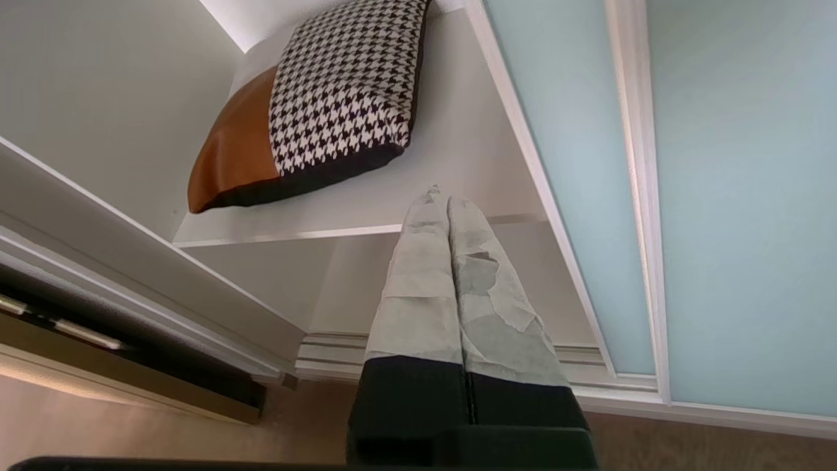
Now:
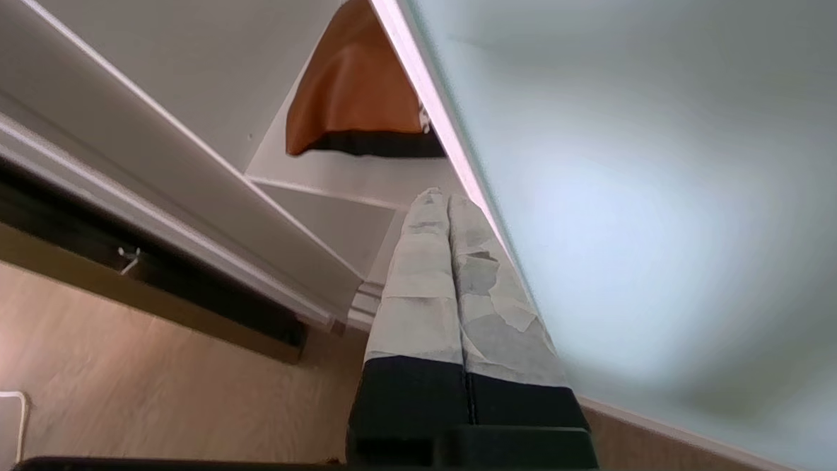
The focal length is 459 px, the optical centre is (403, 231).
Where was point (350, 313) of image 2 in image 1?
[297, 364]
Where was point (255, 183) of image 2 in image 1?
[181, 248]
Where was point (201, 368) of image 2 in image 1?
[173, 449]
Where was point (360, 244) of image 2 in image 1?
[295, 298]
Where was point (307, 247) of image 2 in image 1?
[242, 303]
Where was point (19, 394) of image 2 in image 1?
out of view
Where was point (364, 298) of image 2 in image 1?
[310, 347]
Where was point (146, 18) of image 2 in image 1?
[79, 133]
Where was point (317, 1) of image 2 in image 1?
[220, 107]
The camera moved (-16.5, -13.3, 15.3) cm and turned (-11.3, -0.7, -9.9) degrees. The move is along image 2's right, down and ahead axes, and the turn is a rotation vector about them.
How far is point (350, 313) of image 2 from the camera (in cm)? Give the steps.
Match in image 1: (297, 364)
Lens distortion: small
Corrected for the turn = (297, 364) rotated by (11.3, 0.7, 9.9) degrees = (293, 251)
Shift in y = 251 - 313 = -62 px
Pixels from centre = 251 - 231 = 20 px
Depth = (focal length · move down - pixels from centre · move ahead) / shift = (459 · (-13.3) - 20 · 15.3) / (-62) = (-6104.7 - 306) / (-62) = -6410.7 / (-62) = 103.4 cm
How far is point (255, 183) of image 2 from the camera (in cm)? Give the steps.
Match in image 1: (181, 248)
Lens distortion: small
Corrected for the turn = (181, 248) rotated by (11.3, 0.7, 9.9) degrees = (192, 119)
Shift in y = 119 - 183 = -64 px
Pixels from centre = 119 - 231 = -112 px
Depth = (focal length · move down - pixels from centre · move ahead) / shift = (459 · (-13.3) - (-112) · 15.3) / (-64) = (-6104.7 - (-1713.6)) / (-64) = -4391.1 / (-64) = 68.6 cm
